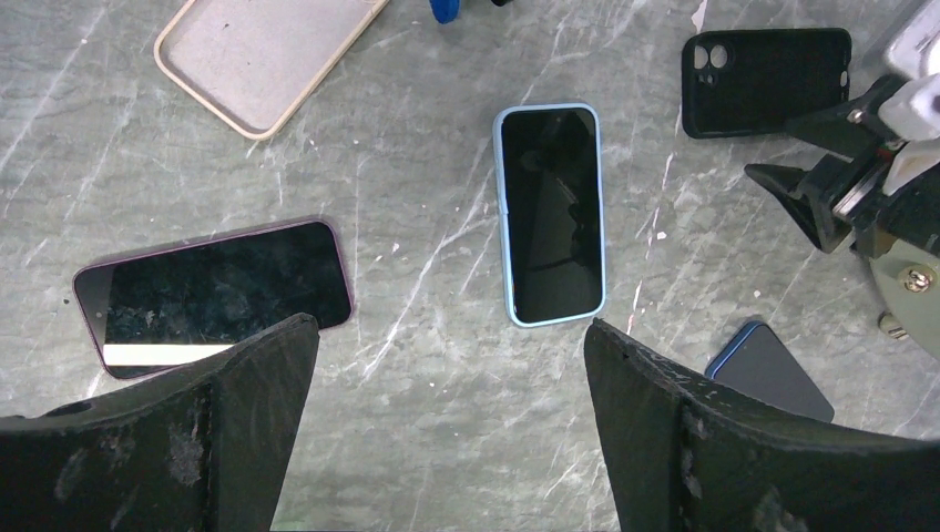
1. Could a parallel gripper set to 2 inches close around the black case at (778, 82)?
No.
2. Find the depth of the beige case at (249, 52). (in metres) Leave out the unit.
0.278
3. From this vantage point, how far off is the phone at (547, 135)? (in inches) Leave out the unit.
12.7
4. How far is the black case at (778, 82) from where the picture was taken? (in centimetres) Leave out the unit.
37.2
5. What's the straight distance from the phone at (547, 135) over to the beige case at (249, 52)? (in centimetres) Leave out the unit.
19.0
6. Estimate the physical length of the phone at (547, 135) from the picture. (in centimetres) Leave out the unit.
15.1
